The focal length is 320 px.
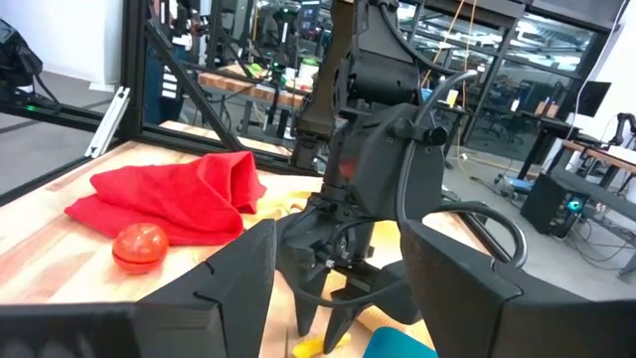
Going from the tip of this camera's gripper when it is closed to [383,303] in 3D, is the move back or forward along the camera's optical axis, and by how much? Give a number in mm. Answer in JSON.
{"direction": "forward", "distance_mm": 138}

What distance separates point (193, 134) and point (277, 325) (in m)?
0.516

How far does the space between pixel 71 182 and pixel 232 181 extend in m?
0.237

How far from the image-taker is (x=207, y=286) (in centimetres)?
6.2

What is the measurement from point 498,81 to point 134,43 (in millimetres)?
4868

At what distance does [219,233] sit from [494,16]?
513.2cm

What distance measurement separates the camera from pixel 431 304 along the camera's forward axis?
0.087 metres

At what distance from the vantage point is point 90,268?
0.336m

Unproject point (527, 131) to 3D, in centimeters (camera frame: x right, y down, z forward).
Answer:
(297.7, -64.1, 452.1)

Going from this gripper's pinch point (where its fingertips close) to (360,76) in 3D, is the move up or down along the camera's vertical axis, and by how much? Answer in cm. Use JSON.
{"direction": "up", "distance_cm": 9.8}

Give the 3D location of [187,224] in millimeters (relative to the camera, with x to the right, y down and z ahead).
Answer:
(-168, 61, 423)

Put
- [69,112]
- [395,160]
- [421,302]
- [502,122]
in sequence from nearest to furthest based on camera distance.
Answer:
[421,302], [395,160], [69,112], [502,122]

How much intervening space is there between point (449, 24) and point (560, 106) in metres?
1.706

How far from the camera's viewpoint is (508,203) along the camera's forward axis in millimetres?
3419

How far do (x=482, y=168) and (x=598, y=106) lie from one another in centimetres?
146.5

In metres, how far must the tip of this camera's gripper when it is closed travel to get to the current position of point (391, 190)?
0.106

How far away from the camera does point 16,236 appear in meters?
0.353

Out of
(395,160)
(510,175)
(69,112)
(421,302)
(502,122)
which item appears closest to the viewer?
(421,302)

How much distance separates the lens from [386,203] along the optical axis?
20.7 cm

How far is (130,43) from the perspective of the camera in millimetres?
591

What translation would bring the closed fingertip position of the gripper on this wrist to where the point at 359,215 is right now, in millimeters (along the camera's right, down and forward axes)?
(25, 13, 157)

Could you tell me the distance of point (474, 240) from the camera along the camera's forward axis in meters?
0.625

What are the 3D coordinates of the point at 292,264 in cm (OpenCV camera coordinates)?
(-1.8, 6.6, 24.9)

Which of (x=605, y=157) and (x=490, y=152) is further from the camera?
(x=490, y=152)

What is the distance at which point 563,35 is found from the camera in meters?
4.173

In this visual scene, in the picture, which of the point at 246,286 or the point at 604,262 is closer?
the point at 246,286

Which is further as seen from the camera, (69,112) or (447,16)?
(447,16)
